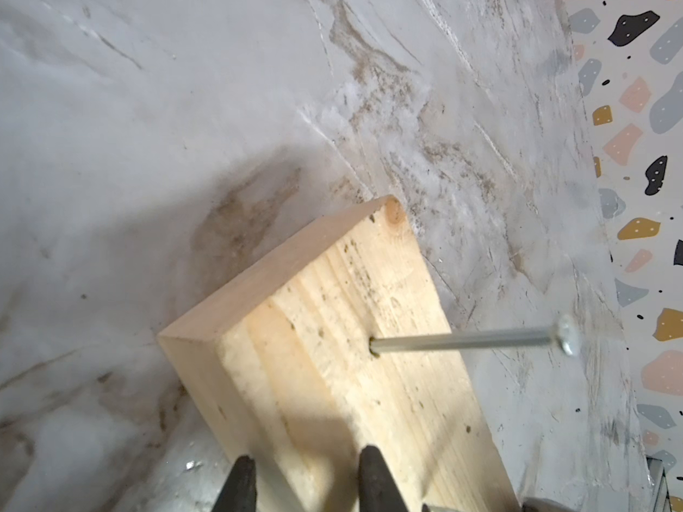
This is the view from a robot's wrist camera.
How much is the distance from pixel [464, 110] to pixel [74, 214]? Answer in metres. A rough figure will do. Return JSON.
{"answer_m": 0.23}
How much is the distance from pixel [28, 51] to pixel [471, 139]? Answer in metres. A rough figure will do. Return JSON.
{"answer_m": 0.23}
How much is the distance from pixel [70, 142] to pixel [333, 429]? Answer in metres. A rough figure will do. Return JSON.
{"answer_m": 0.10}
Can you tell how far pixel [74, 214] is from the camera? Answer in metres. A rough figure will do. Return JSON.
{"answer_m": 0.09}
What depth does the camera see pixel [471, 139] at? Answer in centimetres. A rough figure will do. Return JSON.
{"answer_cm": 25}
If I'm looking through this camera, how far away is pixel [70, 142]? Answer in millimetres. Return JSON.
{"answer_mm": 87}
